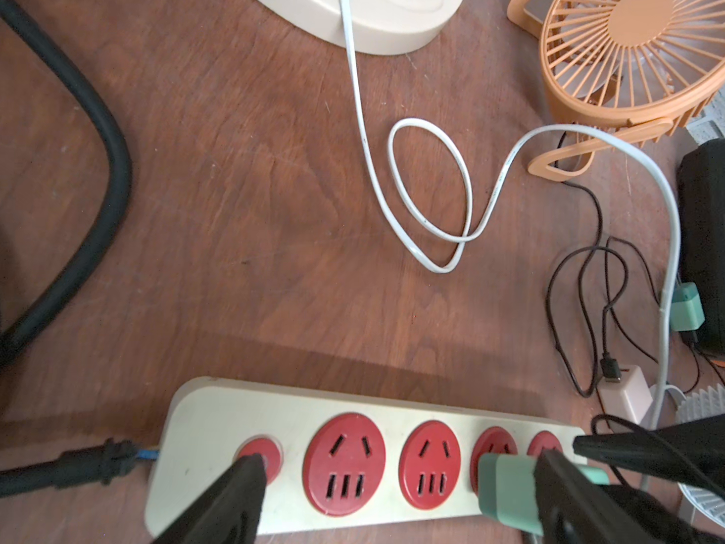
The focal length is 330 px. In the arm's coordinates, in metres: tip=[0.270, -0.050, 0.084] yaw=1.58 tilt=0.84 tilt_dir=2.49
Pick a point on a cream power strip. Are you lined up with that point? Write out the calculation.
Cream power strip: pixel (222, 420)
Where the gripper would land if lowered straight down: (336, 425)
Gap right in the picture ≈ -0.041 m
Gap up in the picture ≈ 0.007 m
Picture right, in the arm's axes = (cos(yaw), sin(yaw)) = (cos(1.58), sin(1.58)) = (-0.009, 1.000)
Picture up, in the arm's axes = (-sin(yaw), cos(yaw)) = (-1.000, -0.009)
Move = gap right × picture right + gap up × picture up = -0.041 × (-0.009, 1.000) + 0.007 × (-1.000, -0.009) = (-0.007, -0.041) m
Goal = tip + move = (0.270, -0.050) + (-0.007, -0.041) = (0.263, -0.091) m
Length of the move = √((-0.007)² + (-0.041)²) = 0.042 m
Lined up (within 0.02 m)? 0.042 ≥ 0.02, so no
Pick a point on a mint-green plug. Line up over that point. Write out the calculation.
Mint-green plug: pixel (505, 487)
Where the gripper would land if lowered straight down: (336, 425)
Gap right in the picture ≈ 0.085 m
Gap up in the picture ≈ -0.036 m
Picture right, in the arm's axes = (cos(yaw), sin(yaw)) = (cos(1.58), sin(1.58)) = (-0.009, 1.000)
Picture up, in the arm's axes = (-sin(yaw), cos(yaw)) = (-1.000, -0.009)
Move = gap right × picture right + gap up × picture up = 0.085 × (-0.009, 1.000) + (-0.036) × (-1.000, -0.009) = (0.035, 0.085) m
Goal = tip + move = (0.270, -0.050) + (0.035, 0.085) = (0.305, 0.035) m
Length of the move = √(0.035² + 0.085²) = 0.092 m
Lined up to begin with (within 0.02 m)? 0.092 ≥ 0.02, so no
